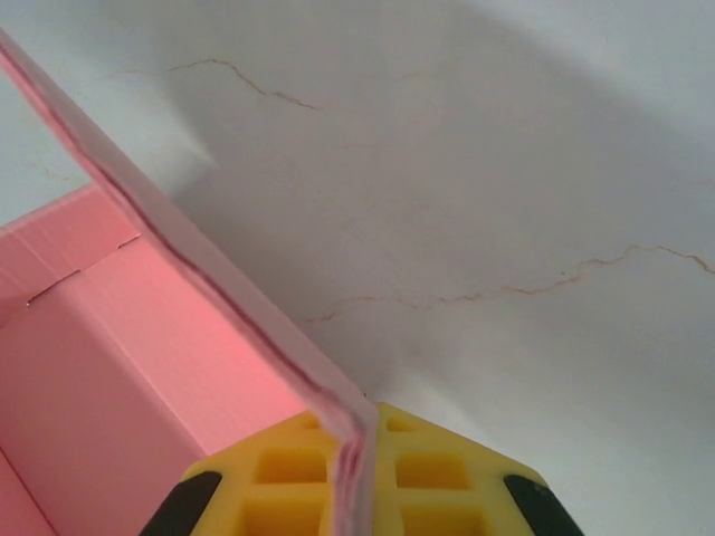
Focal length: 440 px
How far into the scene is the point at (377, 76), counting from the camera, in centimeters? That's 22.6 centimeters.
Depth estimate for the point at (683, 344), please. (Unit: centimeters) Approximately 17.8 centimeters.
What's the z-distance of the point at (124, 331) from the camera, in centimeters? Maybe 20.1 centimeters.
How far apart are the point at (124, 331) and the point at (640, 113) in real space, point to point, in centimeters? About 25.9 centimeters, straight-line.
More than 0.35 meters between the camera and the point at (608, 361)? No
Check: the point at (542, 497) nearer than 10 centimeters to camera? Yes
